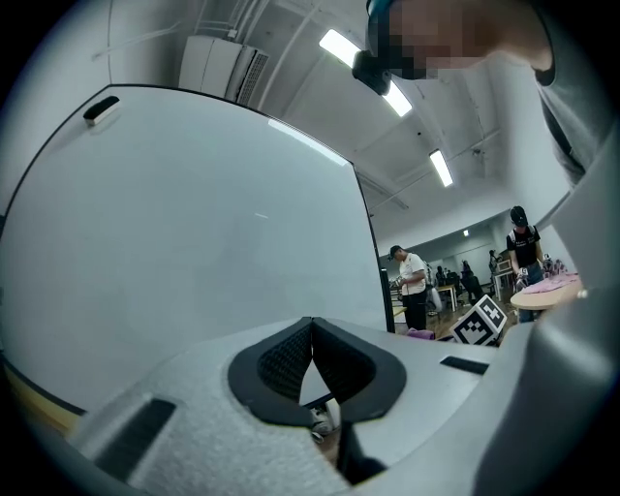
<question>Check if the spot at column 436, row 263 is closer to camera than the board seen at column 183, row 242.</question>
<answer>No</answer>
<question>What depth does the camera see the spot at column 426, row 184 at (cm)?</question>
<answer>About 303.8cm</answer>
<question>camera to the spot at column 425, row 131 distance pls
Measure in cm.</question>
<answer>About 175.9cm</answer>
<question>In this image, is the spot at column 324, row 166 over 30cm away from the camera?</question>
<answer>Yes</answer>
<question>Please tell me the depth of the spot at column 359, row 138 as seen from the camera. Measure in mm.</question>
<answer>About 2107mm</answer>
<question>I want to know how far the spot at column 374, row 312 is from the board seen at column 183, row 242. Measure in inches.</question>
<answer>About 20.1in</answer>
